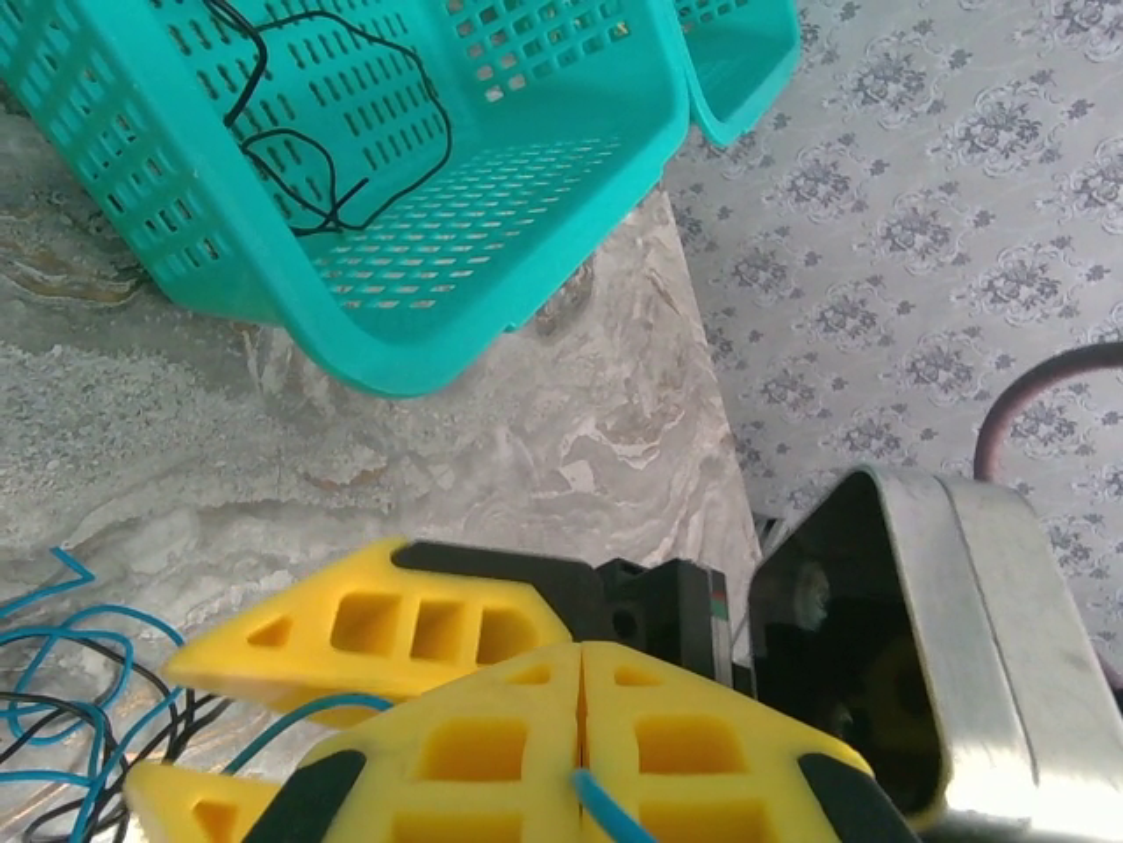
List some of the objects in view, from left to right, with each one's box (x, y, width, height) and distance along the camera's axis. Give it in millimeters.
1. teal plastic basket: [0, 0, 690, 397], 328 mm
2. black wire: [0, 690, 118, 72], 196 mm
3. teal plastic basket: [674, 0, 126, 146], 495 mm

